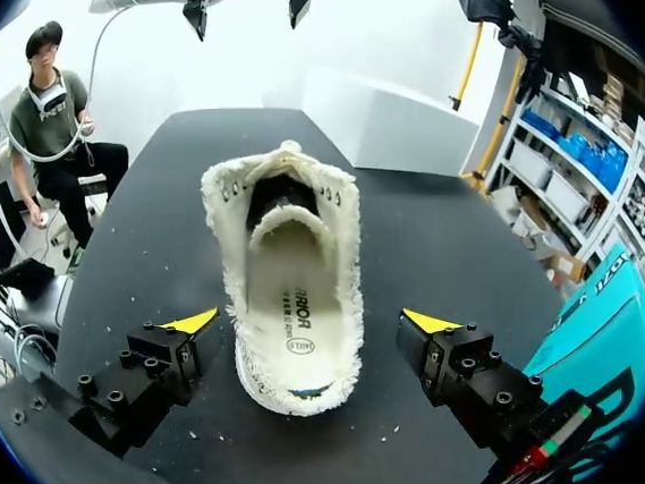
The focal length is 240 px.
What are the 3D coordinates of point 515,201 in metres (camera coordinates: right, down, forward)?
(1.847, -0.360, 1.719)

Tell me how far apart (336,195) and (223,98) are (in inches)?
56.19

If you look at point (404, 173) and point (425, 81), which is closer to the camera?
point (404, 173)

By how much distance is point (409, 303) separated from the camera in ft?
0.691

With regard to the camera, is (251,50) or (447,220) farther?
(251,50)

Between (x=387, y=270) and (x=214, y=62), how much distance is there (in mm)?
1432

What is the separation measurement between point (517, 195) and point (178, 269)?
2.547 metres

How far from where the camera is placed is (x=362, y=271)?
0.229 meters

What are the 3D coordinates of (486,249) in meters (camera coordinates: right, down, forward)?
(0.250, 0.015, 0.303)

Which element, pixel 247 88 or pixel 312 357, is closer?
pixel 312 357

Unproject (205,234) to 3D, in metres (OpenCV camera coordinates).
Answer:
(-0.117, -0.007, 0.222)

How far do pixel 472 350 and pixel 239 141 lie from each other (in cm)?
44.9

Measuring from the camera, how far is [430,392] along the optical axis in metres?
0.072

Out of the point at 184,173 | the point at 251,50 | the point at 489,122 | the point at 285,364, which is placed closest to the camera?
the point at 285,364

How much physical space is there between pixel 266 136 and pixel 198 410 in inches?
17.72

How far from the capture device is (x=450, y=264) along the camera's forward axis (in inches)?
10.30

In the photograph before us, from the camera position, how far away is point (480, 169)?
169.7 cm

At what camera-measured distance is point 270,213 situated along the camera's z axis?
0.137m

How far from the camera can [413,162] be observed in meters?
0.423

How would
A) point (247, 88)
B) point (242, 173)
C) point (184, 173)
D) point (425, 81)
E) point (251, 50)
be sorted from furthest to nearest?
point (425, 81)
point (247, 88)
point (251, 50)
point (184, 173)
point (242, 173)

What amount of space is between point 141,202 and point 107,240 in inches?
2.86

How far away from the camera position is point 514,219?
5.651 feet

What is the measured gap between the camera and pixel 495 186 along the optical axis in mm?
1987
